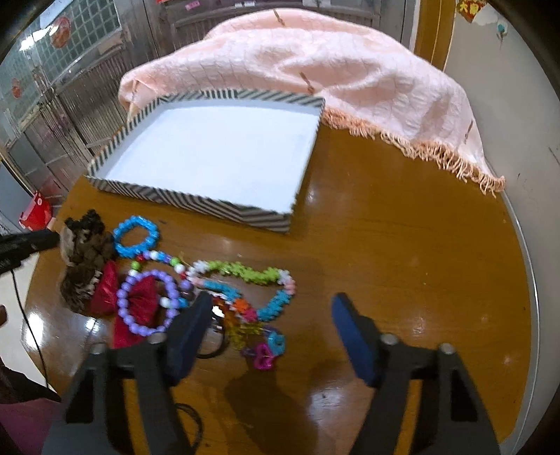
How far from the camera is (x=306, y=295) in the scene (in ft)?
0.571

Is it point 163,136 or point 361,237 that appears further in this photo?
point 163,136

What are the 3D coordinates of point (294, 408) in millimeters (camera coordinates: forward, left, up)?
(123, -13, -140)

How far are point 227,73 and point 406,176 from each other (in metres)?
0.341

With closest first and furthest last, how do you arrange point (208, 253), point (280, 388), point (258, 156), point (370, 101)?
point (280, 388)
point (208, 253)
point (258, 156)
point (370, 101)

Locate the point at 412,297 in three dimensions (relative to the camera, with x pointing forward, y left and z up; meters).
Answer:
(0.167, -0.127, -0.064)

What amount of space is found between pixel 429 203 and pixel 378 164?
0.283 feet

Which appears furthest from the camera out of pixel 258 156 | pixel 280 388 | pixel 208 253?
pixel 258 156

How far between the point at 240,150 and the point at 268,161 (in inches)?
1.77

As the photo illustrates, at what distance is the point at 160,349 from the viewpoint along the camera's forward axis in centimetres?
6.1

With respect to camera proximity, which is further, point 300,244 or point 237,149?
point 237,149

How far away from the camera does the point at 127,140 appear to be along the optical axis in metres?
0.295

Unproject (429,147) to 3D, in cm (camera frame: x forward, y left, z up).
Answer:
(27.4, -24.8, 13.6)

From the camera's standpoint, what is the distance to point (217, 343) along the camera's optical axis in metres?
0.152

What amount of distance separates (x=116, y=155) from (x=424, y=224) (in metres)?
0.474

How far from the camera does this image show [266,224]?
19.7 cm

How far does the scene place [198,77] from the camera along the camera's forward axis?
31.4cm

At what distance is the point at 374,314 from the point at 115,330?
230 millimetres

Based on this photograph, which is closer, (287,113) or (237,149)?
(237,149)

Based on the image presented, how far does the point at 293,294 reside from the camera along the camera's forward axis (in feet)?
0.571

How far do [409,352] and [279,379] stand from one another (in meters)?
0.116

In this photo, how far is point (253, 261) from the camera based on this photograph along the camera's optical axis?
0.628ft

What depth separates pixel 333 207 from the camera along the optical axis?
222 mm
